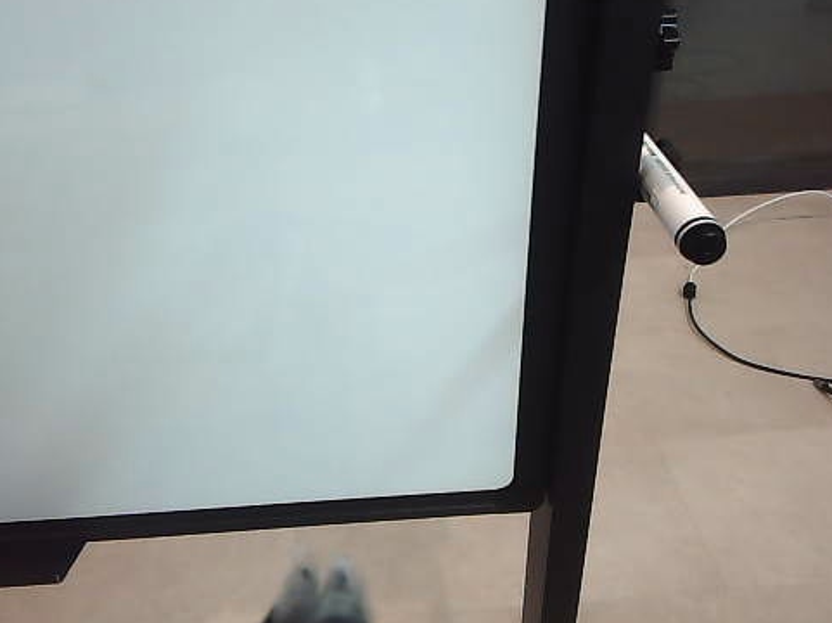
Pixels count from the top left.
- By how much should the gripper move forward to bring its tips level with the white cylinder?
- About 0.186 m.
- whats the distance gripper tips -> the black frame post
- 0.244 m from the fingertips.
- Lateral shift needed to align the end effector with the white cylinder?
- 0.104 m right.
